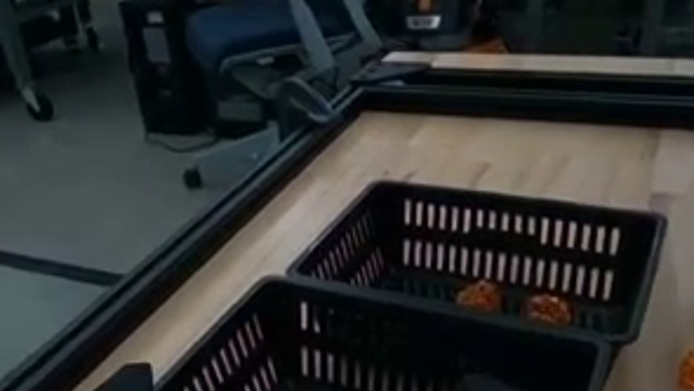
What is the direct line distance between the spot at pixel [379, 3] and the spot at pixel [307, 140] (m)? -> 2.02 meters
How far is the spot at pixel [307, 140] from me, looking through this camera (m)? -> 0.62 meters
I'd like to know the distance between the spot at pixel [431, 27] and the spot at pixel [337, 321]. I need it in m. -> 2.08 meters
